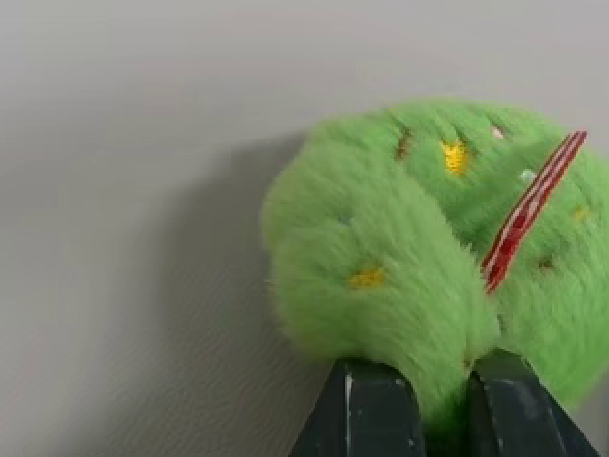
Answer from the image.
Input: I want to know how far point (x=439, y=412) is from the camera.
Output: The depth is 7.7 cm.
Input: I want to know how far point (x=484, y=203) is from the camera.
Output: The depth is 10.6 cm.
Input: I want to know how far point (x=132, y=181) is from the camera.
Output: The depth is 12.4 cm.
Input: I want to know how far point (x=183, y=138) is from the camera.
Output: The depth is 12.9 cm.
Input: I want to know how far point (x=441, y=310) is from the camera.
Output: The depth is 8.7 cm.
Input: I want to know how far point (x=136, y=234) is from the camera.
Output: The depth is 12.0 cm.
